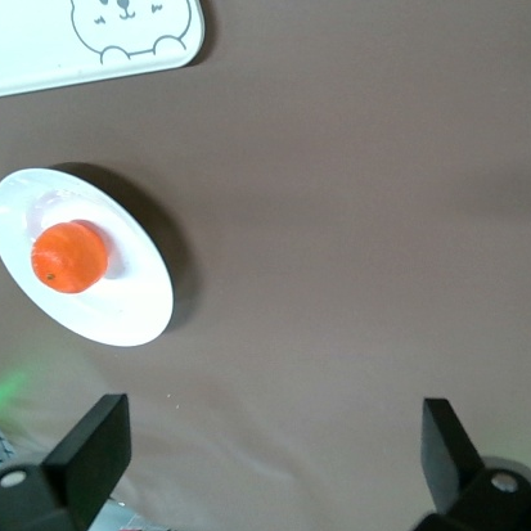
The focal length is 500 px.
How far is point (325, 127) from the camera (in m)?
0.398
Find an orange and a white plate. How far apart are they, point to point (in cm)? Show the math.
Orange: at (68, 257), depth: about 49.2 cm
White plate: at (125, 309), depth: about 56.7 cm
Offset in the image plane: about 6.9 cm
Depth offset = 56.7 - 49.2 = 7.5 cm
Distance = sqrt(offset in the image plane^2 + depth offset^2) = sqrt(6.9^2 + 7.5^2) = 10.2 cm
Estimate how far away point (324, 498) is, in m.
0.671
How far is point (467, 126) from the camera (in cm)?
36.3
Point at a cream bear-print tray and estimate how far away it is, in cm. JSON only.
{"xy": [17, 4], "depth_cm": 42.5}
